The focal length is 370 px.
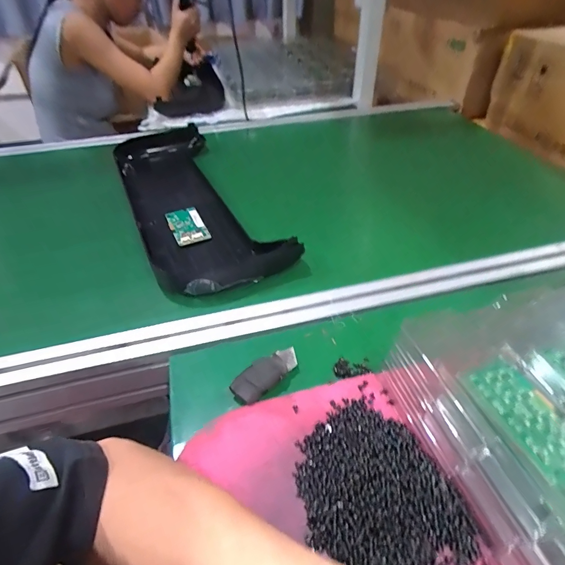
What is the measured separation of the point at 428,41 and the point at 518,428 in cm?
132.5

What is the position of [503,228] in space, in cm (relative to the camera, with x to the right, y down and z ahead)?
(65.9, -16.0, 109.6)

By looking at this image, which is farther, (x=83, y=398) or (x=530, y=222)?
(x=530, y=222)

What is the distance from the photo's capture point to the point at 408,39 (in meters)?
1.262

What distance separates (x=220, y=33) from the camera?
1.964m

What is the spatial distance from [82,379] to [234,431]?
0.636 ft

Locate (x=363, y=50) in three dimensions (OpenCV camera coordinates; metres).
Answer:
(0.186, -0.534, 0.844)

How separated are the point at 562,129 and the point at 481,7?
44.4cm

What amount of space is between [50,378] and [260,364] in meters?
0.222

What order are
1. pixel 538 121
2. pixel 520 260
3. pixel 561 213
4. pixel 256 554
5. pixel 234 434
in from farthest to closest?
pixel 561 213 > pixel 538 121 > pixel 520 260 > pixel 234 434 > pixel 256 554

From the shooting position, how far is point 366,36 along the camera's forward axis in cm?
82.3

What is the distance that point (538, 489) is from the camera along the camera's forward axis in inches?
9.32

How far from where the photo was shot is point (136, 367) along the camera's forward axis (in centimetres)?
40.6

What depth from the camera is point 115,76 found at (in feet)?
3.376

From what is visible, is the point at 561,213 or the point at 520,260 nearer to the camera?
the point at 520,260

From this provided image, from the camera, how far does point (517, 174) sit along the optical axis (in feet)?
3.401

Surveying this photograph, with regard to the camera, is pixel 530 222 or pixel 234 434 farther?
pixel 530 222

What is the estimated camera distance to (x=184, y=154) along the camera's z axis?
78.3 centimetres

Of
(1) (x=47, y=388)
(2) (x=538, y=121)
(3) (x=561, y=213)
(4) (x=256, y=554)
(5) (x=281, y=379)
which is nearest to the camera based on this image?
(4) (x=256, y=554)

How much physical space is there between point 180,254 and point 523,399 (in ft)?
1.460

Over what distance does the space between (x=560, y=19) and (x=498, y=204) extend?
0.513m

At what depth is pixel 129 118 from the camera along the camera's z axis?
1380 millimetres

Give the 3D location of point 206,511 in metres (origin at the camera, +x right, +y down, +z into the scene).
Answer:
(-0.047, 0.142, 0.228)
